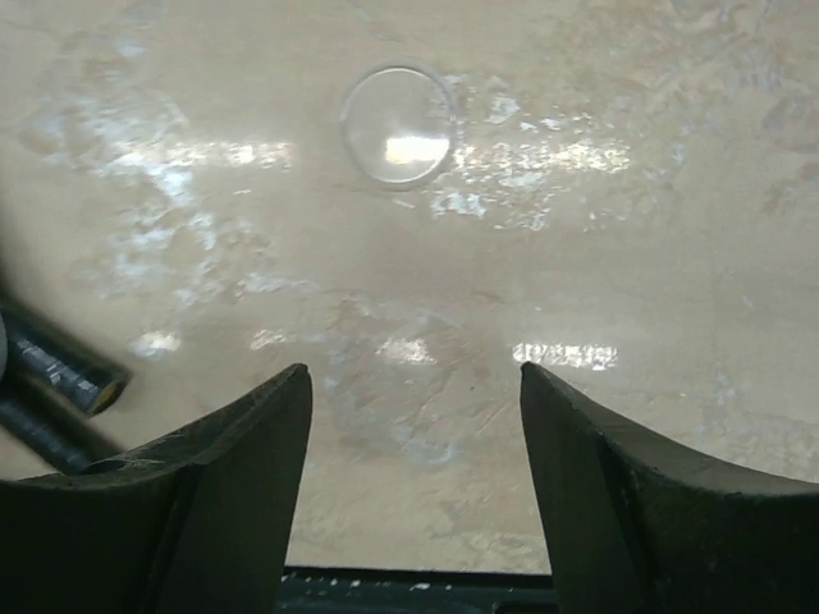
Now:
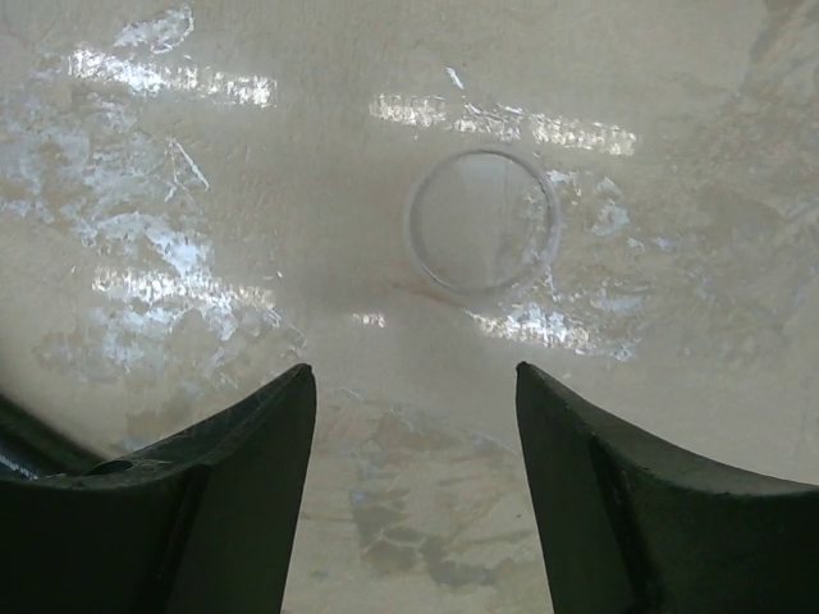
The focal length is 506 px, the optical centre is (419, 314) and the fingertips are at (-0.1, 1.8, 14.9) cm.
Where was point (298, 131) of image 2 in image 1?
[248, 71]
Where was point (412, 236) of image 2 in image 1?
[345, 143]
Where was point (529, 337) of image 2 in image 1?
[452, 218]
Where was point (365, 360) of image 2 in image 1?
[320, 253]
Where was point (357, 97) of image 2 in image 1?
[290, 40]
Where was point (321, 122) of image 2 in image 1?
[265, 64]
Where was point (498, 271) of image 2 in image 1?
[418, 164]
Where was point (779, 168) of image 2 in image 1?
[637, 47]
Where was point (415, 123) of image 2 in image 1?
[336, 53]
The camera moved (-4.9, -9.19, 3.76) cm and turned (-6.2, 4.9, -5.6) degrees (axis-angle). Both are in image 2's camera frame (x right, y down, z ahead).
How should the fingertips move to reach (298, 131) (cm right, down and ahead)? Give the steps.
In image 1: (248, 71)
Lens distortion: small
Without the rotation = (248, 71) rotated by (6.2, -4.9, 5.6) degrees = (216, -30)
Parallax in y = -30 - 131 = -161 px
Pixels from centre = -30 - 314 = -344 px
Depth = (focal length · move down - pixels from centre · move ahead) / parallax = (506 · (-9.19) - (-344) · 3.76) / (-161) = (-4650.14 - (-1293.44)) / (-161) = -3356.7 / (-161) = 20.8 cm
Right of the camera = (x - centre x) · depth / focal length = (298 - 419) · 20.8 / 506 = -5.0 cm
Down from the camera = (y - centre y) · depth / focal length = (131 - 314) · 20.8 / 506 = -7.5 cm
Offset = (right, down, depth) - fingertips = (-5.0, -7.5, 20.8) - (-0.1, 1.8, 14.9) = (-4.9, -9.3, 5.9) cm
Between the fingers? no
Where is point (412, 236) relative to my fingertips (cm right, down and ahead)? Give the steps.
In image 1: (345, 143)
Lens distortion: small
Without the rotation = (345, 143) rotated by (6.2, -4.9, 5.6) degrees = (317, 67)
Parallax in y = 67 - 236 = -169 px
Pixels from centre = 67 - 314 = -247 px
Depth = (focal length · move down - pixels from centre · move ahead) / parallax = (506 · (-9.19) - (-247) · 3.76) / (-169) = (-4650.14 - (-928.72)) / (-169) = -3721.42 / (-169) = 22.0 cm
Right of the camera = (x - centre x) · depth / focal length = (412 - 419) · 22.0 / 506 = -0.3 cm
Down from the camera = (y - centre y) · depth / focal length = (236 - 314) · 22.0 / 506 = -3.4 cm
Offset = (right, down, depth) - fingertips = (-0.3, -3.4, 22.0) - (-0.1, 1.8, 14.9) = (-0.2, -5.2, 7.1) cm
Between the fingers? no
